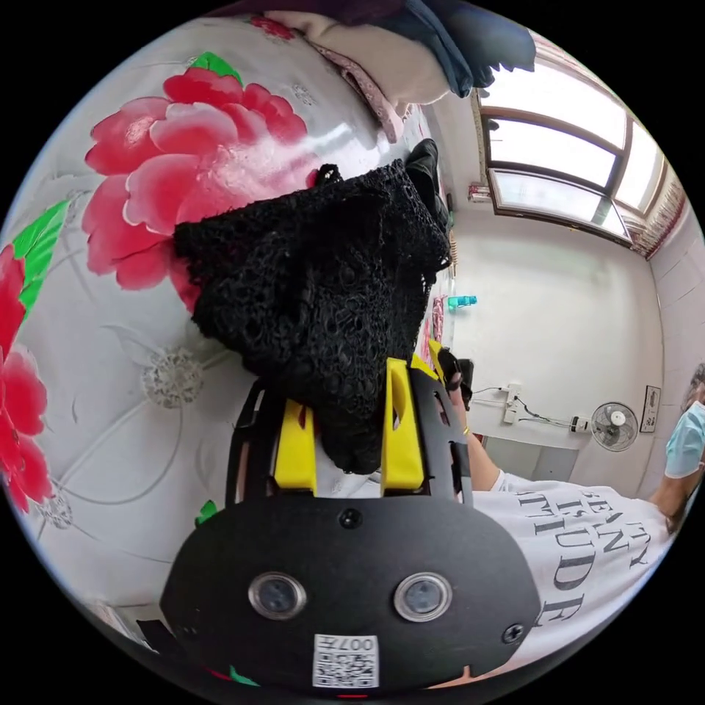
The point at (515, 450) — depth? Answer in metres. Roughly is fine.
1.71
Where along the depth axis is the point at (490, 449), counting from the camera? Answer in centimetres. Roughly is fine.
183
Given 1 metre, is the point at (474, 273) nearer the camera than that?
nope
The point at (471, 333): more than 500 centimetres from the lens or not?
nope
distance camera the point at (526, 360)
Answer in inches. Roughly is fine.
69
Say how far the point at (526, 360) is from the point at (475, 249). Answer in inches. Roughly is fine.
57
